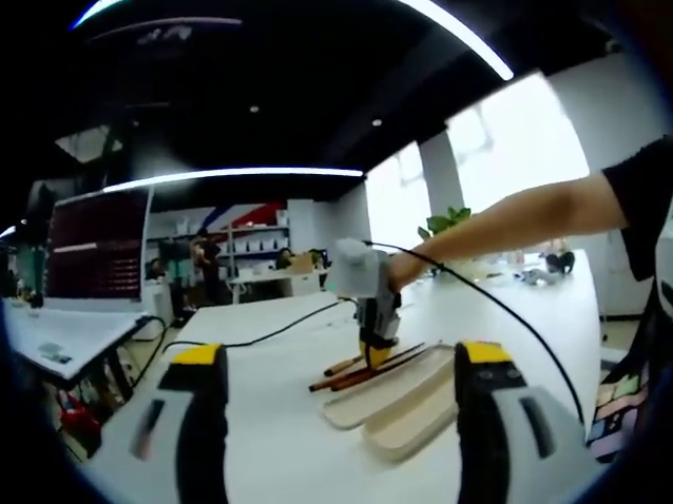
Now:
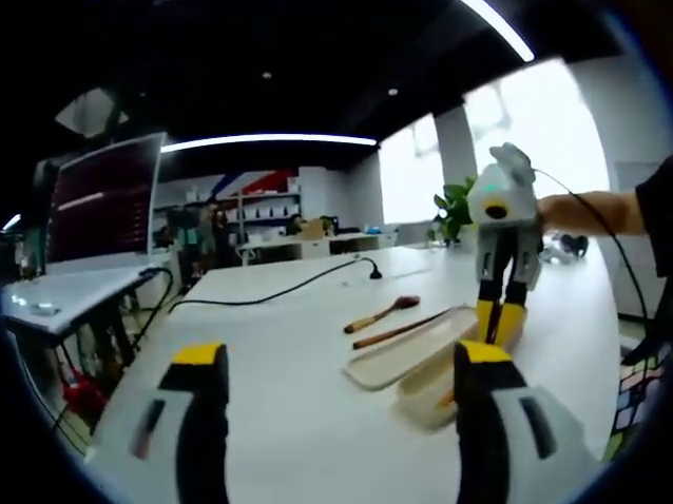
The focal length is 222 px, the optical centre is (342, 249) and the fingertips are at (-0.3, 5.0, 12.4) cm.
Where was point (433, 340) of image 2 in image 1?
[406, 380]
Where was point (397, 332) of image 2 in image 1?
[373, 374]
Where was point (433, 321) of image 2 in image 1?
[408, 362]
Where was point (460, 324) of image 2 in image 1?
[434, 363]
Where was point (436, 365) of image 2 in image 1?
[406, 403]
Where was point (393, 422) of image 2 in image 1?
[362, 459]
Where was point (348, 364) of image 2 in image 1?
[325, 406]
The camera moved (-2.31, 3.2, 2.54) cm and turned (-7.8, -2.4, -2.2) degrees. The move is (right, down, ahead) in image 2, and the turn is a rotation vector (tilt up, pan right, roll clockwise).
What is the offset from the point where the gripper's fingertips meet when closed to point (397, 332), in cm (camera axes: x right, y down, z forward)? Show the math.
Match in image 1: (373, 374)
Lens distortion: significant, but it mostly cancels in the depth
With the camera's turn undone = (373, 374) rotated by (7.8, 2.4, 2.2) degrees = (376, 339)
Disparity in x = 376 - 397 = -21 px
Pixels from centre = 376 - 342 = 34 px
Depth = (focal length * move right - pixels from centre * move ahead) / disparity = (222 * (-2.31) - 34 * 2.54) / (-21) = (-512.82 - 86.36) / (-21) = -599.18 / (-21) = 28.5 cm
Right of the camera ~ 7.5 cm
Down from the camera ~ 11.5 cm
From the fingertips = (right, down, depth) - fingertips = (7.5, 11.5, 28.5) - (-0.3, 5.0, 12.4) = (7.8, 6.5, 16.1) cm
Would the fingertips close on that exact spot? no
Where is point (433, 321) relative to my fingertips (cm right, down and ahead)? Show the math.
Match in image 1: (408, 362)
Lens distortion: significant, but it mostly cancels in the depth
With the camera's turn undone = (408, 362) rotated by (7.8, 2.4, 2.2) degrees = (410, 330)
Disparity in x = 410 - 433 = -23 px
Pixels from centre = 410 - 342 = 68 px
Depth = (focal length * move right - pixels from centre * move ahead) / disparity = (222 * (-2.31) - 68 * 2.54) / (-23) = (-512.82 - 172.72) / (-23) = -685.54 / (-23) = 29.8 cm
Right of the camera ~ 13.4 cm
Down from the camera ~ 10.7 cm
From the fingertips = (right, down, depth) - fingertips = (13.4, 10.7, 29.8) - (-0.3, 5.0, 12.4) = (13.7, 5.7, 17.4) cm
Would the fingertips close on that exact spot? no
